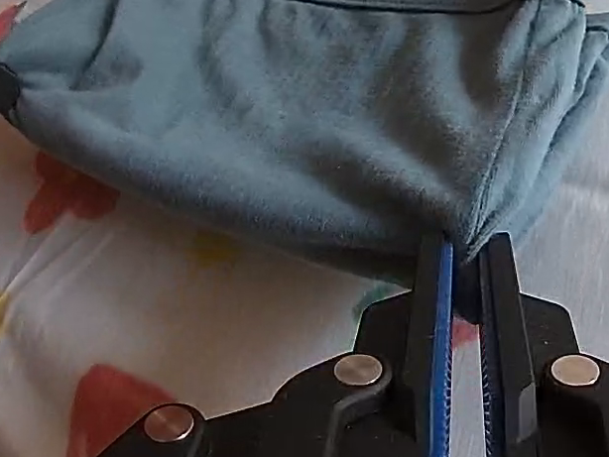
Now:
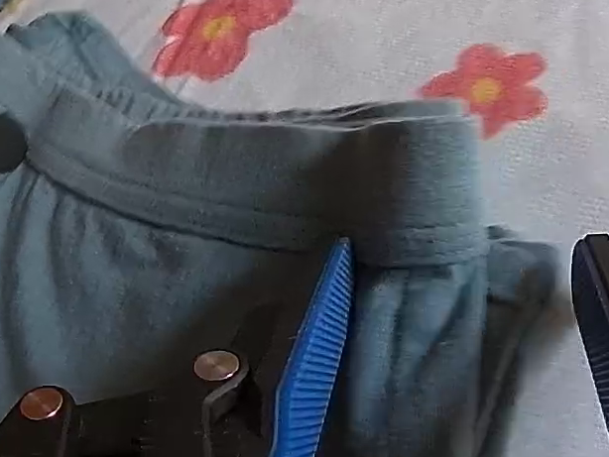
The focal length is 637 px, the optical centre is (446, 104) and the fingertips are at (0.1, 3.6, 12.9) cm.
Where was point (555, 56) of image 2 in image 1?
out of view
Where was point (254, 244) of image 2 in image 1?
[441, 10]
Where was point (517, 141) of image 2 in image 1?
out of view
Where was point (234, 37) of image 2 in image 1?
out of view
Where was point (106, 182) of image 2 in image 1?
out of view
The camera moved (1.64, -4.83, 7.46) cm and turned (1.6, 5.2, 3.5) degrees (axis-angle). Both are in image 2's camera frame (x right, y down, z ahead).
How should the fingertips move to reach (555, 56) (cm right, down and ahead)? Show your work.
Match in image 1: out of view, so can't triangulate
Estimated depth ≈ 17.8 cm
Right of the camera = (x − centre x) × depth / focal length = (555 − 446) × 17.8 / 637 = 3.0 cm
Down from the camera = (y − centre y) × depth / focal length = (56 − 104) × 17.8 / 637 = -1.3 cm
Offset = (right, down, depth) − fingertips = (3.0, -1.3, 17.8) − (0.1, 3.6, 12.9) = (2.9, -4.9, 4.9) cm
Between the fingers? no
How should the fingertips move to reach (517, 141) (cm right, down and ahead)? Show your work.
Match in image 1: out of view, so can't triangulate
Estimated depth ≈ 15.9 cm
Right of the camera = (x − centre x) × depth / focal length = (517 − 446) × 15.9 / 637 = 1.8 cm
Down from the camera = (y − centre y) × depth / focal length = (141 − 104) × 15.9 / 637 = 0.9 cm
Offset = (right, down, depth) − fingertips = (1.8, 0.9, 15.9) − (0.1, 3.6, 12.9) = (1.7, -2.7, 3.0) cm
Between the fingers? no
